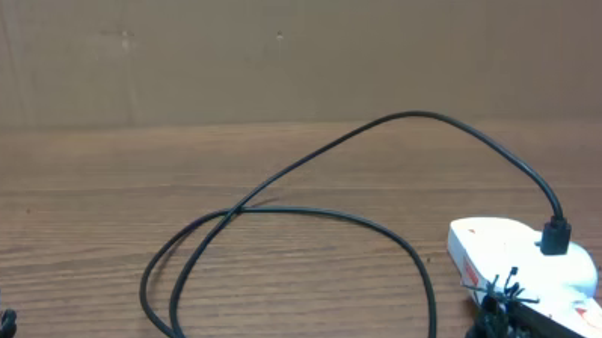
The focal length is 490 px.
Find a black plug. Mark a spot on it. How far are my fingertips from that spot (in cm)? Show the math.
Where the fingertips would meet: pixel (237, 316), depth ≈ 9.5 cm
Black plug: pixel (555, 236), depth ≈ 28.7 cm
Forward = object depth − fingertip depth = 28.7 − 9.5 = 19.2 cm
Right of the fingertips ≈ 18.8 cm
Down from the fingertips ≈ 2.4 cm
Straight-line distance = √(forward² + right² + down²) = √(19.2² + 18.8² + 2.4²) = 27.0 cm
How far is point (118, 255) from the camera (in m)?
0.406
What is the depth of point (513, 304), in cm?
8.5
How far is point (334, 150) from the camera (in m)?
0.558
